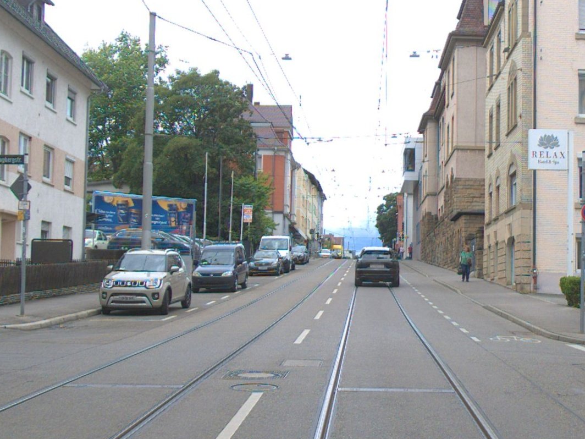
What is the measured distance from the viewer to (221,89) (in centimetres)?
7261

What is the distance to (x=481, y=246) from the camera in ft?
155

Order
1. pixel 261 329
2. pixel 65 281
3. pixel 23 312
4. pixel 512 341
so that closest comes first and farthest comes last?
1. pixel 512 341
2. pixel 261 329
3. pixel 23 312
4. pixel 65 281

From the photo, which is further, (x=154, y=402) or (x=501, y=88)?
(x=501, y=88)

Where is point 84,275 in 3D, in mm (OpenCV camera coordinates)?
(-6480, 1690, 28760)

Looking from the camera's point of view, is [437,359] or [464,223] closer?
[437,359]

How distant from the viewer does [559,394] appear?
31.1ft

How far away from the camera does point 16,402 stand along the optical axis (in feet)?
30.1

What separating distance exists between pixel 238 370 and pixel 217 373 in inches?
14.8

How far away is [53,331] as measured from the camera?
18.5 m

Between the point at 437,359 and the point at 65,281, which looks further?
the point at 65,281

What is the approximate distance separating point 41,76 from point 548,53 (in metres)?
20.0

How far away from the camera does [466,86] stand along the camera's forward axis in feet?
198

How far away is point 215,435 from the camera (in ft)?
24.4

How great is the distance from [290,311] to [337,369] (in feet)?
39.3

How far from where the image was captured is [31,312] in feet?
69.0

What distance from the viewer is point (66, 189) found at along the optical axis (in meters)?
39.3

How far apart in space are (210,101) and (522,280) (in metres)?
42.7

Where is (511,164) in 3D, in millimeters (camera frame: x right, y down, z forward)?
(9290, -2233, 37090)

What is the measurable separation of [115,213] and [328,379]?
189 feet

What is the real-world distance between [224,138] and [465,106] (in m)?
21.9

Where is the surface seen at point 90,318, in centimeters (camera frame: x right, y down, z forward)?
(-478, 227, 2185)

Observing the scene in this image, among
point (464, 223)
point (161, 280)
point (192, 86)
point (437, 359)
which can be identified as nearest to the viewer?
point (437, 359)
